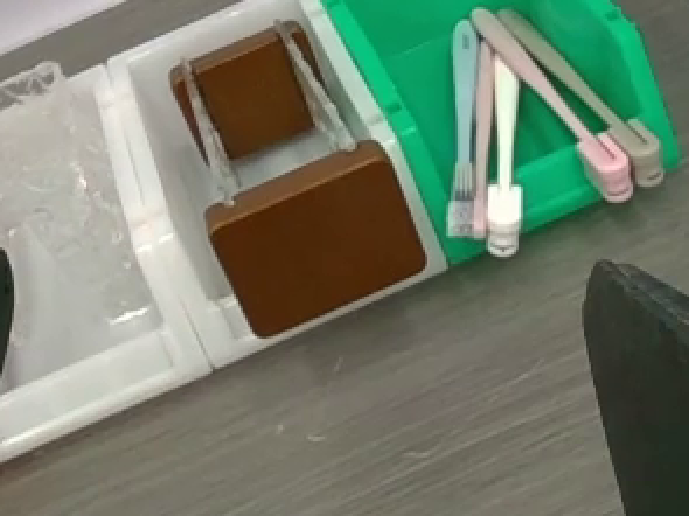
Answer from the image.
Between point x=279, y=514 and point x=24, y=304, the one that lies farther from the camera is point x=24, y=304.
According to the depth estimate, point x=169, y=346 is 473 millimeters from the camera.
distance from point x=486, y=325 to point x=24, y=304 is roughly 256 millimeters
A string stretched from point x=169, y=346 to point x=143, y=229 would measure 56 millimeters.
